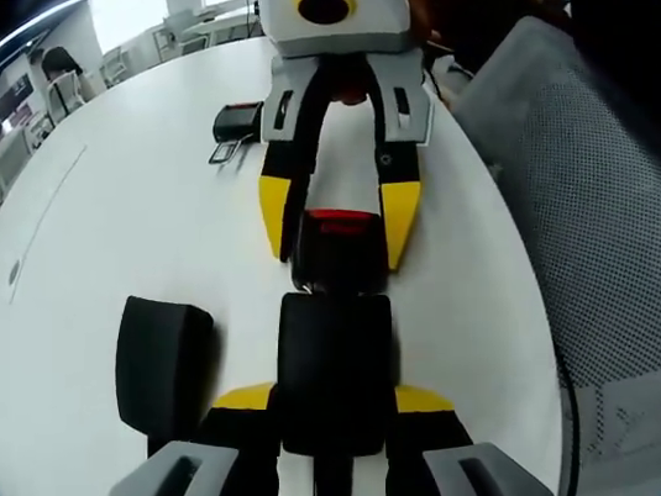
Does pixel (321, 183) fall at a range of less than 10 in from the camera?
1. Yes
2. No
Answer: 1. Yes
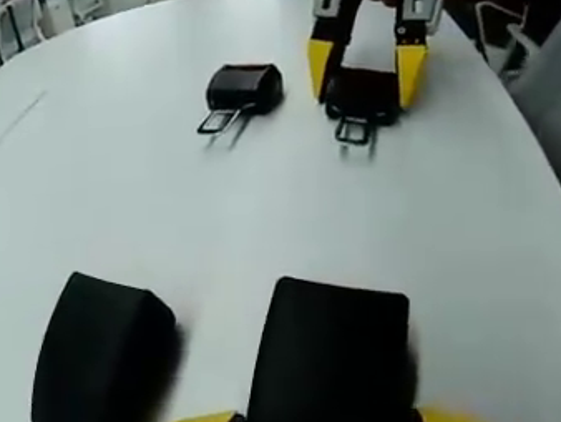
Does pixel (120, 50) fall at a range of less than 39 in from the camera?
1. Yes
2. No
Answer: 1. Yes
